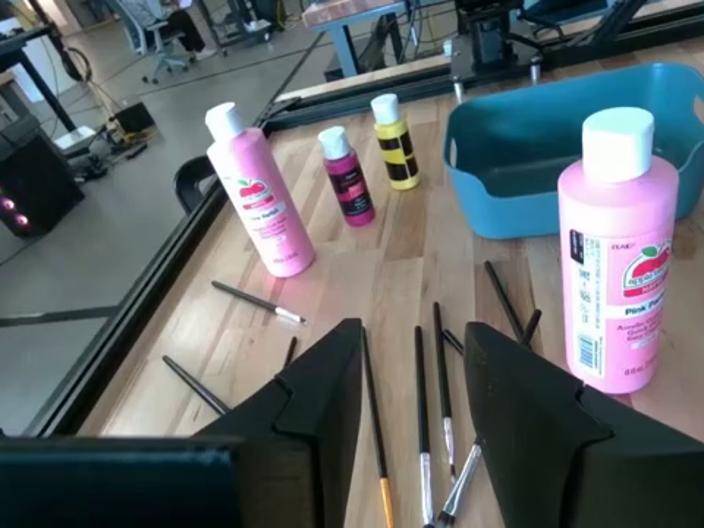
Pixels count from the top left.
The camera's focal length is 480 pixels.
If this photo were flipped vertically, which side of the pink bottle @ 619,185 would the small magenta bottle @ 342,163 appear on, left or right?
left
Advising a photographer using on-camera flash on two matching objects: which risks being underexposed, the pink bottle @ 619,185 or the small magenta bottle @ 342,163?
the small magenta bottle
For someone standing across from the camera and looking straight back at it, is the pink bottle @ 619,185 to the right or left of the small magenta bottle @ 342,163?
left
